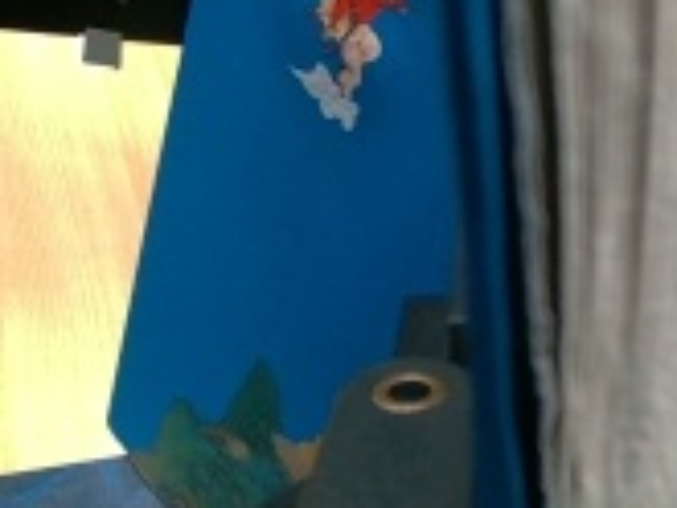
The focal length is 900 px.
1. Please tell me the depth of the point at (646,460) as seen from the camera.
roughly 0.059 m
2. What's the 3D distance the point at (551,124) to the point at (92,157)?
roughly 0.429 m
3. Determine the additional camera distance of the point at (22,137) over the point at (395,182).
roughly 0.298 m
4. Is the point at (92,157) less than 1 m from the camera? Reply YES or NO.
YES
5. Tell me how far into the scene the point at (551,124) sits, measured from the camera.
roughly 0.048 m
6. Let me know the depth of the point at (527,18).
roughly 0.045 m
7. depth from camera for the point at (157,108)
roughly 0.508 m
